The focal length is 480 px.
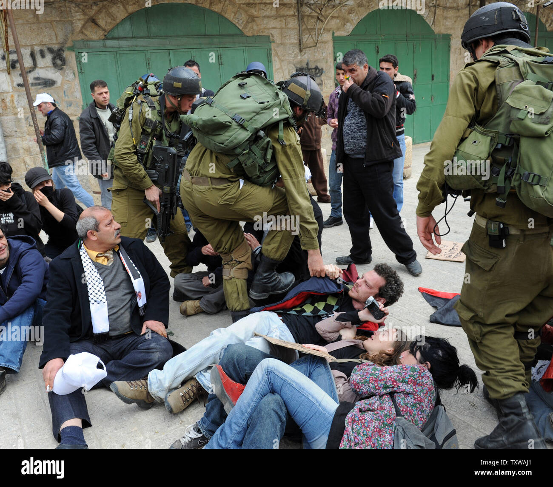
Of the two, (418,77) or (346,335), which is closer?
(346,335)

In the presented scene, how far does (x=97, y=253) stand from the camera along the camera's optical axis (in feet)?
10.7

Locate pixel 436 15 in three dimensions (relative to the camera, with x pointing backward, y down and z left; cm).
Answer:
(-1169, -551, -386)

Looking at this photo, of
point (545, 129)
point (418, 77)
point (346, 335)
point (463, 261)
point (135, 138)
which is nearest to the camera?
point (545, 129)

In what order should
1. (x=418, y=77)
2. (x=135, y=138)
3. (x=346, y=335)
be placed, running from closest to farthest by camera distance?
1. (x=346, y=335)
2. (x=135, y=138)
3. (x=418, y=77)

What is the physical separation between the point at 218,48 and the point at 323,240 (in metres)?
4.84

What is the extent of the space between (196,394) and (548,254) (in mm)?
2111

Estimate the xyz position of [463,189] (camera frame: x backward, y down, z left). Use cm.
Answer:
(-248, -28, -95)

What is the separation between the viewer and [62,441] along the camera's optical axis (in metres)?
2.63

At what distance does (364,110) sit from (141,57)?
5.19 metres

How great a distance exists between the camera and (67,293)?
3.08 metres

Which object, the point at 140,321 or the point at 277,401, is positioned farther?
the point at 140,321

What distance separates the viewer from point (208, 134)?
10.6ft

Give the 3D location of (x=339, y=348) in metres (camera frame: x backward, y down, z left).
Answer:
(-3.01, 0.65, -0.39)

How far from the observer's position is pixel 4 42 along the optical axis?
22.7 ft

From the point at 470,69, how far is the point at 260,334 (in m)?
1.85

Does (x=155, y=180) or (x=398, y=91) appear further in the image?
(x=398, y=91)

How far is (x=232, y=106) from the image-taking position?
10.6 ft

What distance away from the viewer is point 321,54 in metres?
10.0

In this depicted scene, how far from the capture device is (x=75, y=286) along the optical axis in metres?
3.12

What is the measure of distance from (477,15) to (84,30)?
689 cm

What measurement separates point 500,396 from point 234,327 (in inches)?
61.7

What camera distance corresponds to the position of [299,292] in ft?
10.9
